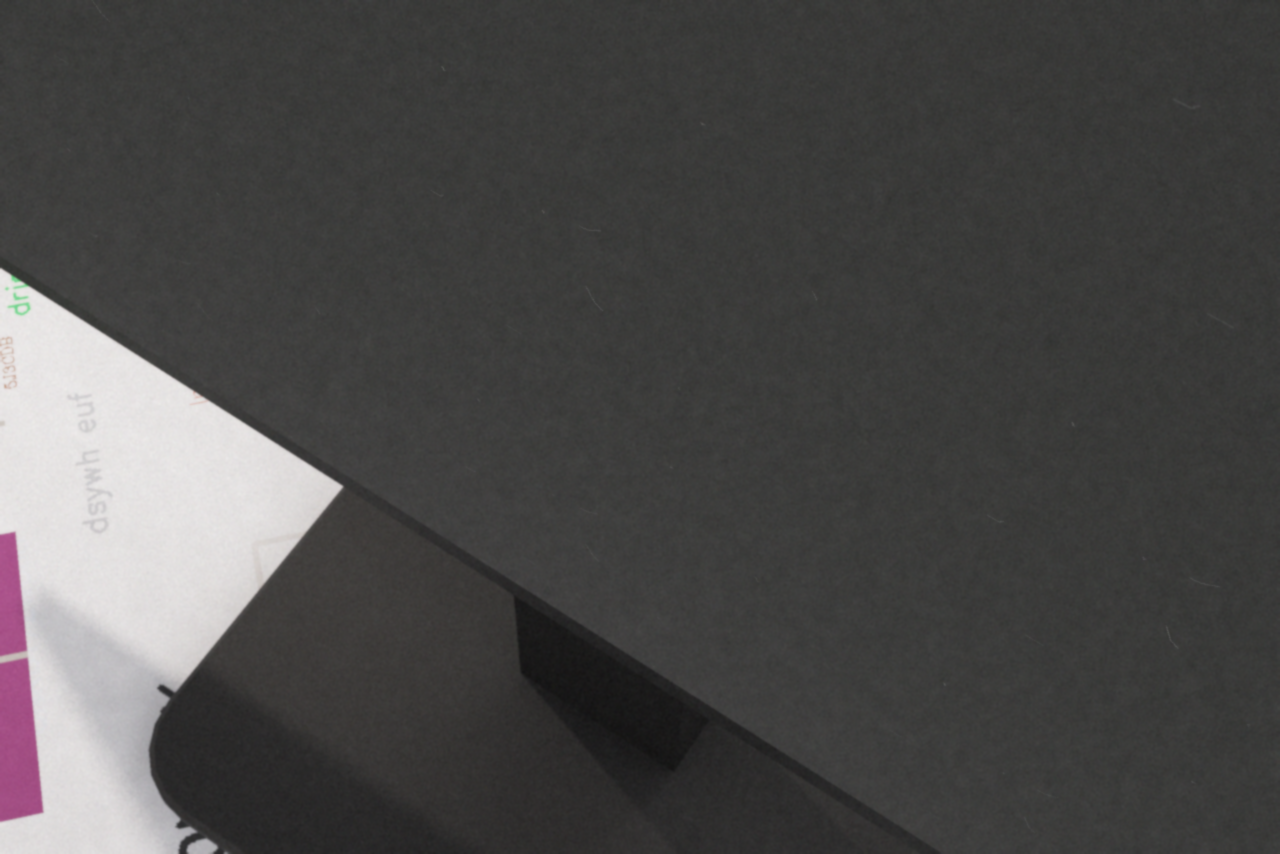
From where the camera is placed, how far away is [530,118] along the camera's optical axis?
0.979 ft

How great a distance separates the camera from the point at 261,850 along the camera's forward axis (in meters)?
0.554

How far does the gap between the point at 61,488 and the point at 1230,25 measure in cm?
48.6

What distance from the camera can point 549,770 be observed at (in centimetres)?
56.7

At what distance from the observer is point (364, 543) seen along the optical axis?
598mm

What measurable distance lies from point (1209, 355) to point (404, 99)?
0.459ft

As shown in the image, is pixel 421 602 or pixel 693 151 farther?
pixel 421 602

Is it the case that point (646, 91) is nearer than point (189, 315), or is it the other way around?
point (646, 91)

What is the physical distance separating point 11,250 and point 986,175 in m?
0.340

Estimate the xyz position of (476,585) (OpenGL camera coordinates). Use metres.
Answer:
(-0.050, -0.049, -0.593)

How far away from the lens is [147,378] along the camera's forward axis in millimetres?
634

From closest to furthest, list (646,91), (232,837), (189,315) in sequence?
(646,91), (189,315), (232,837)

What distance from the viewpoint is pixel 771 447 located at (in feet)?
1.112

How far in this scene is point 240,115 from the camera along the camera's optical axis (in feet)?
1.181

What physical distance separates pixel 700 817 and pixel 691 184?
1.030 ft

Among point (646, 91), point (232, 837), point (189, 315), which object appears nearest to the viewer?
point (646, 91)

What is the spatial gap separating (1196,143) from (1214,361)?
39 mm

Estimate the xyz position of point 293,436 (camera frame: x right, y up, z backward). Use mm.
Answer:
(-89, -2, -494)

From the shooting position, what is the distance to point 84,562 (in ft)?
1.982

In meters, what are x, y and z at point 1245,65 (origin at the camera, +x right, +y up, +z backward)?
(0.064, 0.038, -0.203)

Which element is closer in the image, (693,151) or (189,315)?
(693,151)

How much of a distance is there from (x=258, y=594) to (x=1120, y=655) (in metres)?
0.332

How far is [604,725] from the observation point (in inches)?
22.51
